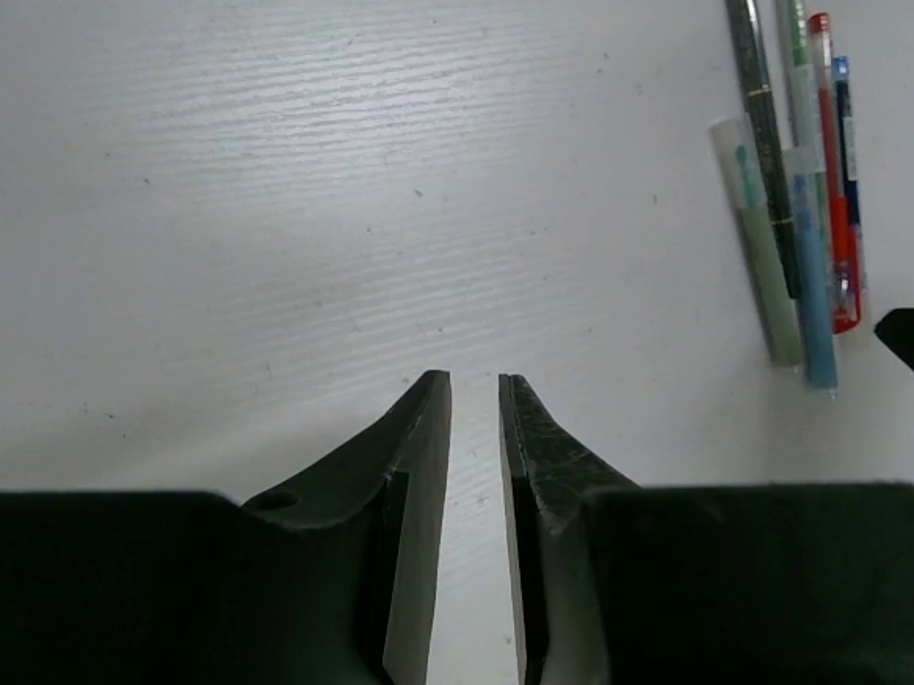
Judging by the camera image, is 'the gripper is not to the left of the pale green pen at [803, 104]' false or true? False
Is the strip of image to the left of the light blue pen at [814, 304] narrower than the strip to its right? No
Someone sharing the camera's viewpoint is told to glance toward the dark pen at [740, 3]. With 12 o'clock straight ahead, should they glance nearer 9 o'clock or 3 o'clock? 3 o'clock
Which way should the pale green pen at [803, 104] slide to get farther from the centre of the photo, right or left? Right
